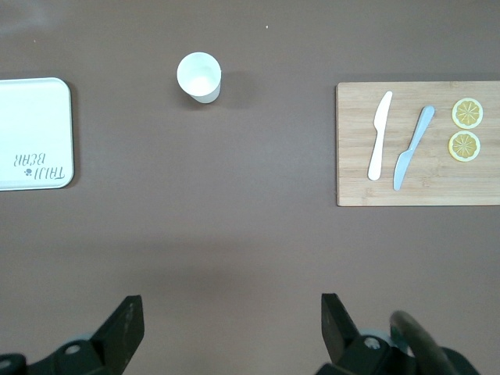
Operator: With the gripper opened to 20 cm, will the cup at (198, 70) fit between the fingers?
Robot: Yep.
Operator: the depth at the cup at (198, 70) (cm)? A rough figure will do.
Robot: 57
